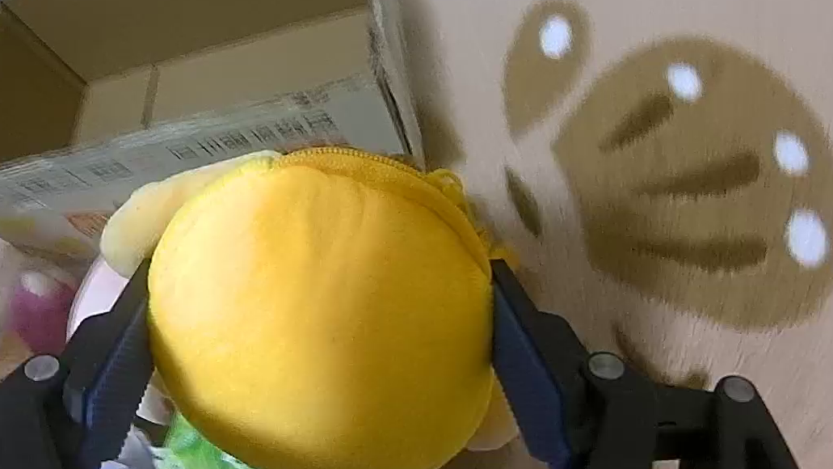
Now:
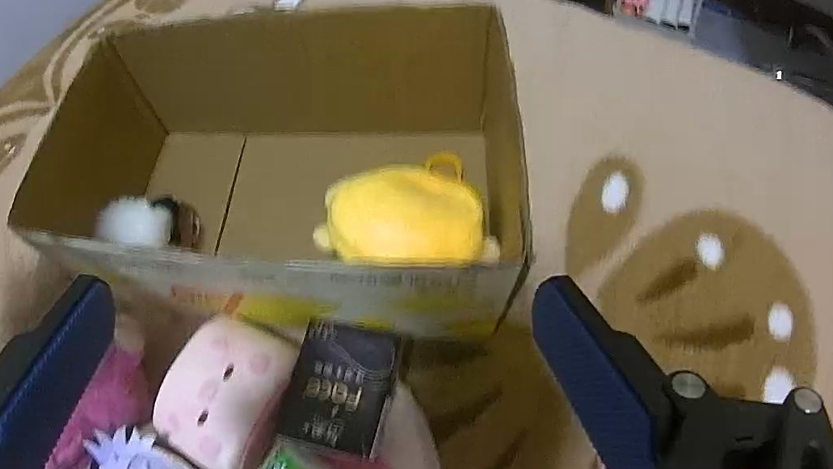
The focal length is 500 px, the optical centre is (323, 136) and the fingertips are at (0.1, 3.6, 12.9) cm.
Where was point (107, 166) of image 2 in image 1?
[21, 121]
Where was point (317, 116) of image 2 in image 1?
[216, 24]
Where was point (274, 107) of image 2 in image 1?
[171, 25]
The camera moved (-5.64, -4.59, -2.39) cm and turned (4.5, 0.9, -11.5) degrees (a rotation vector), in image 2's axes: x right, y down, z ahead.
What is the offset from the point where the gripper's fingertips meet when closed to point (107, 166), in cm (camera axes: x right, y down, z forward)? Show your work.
Match in image 1: (21, 121)
Lens distortion: too large to triangulate
Depth ≈ 30.5 cm
Right of the camera ≈ -14.1 cm
Down from the camera ≈ 2.0 cm
Offset = (right, down, depth) - fingertips = (-14.1, 2.0, 30.5) - (0.1, 3.6, 12.9) = (-14.2, -1.6, 17.6) cm
Would the fingertips close on that exact spot? no
